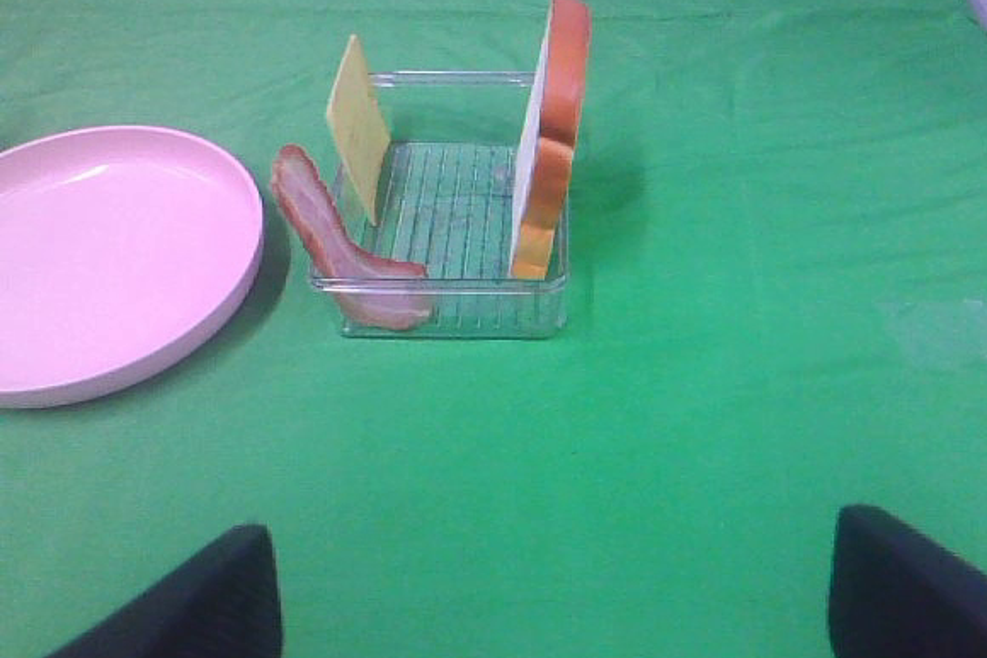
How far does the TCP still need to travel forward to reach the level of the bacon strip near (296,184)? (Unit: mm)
324 millimeters.
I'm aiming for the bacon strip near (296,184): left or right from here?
Left.
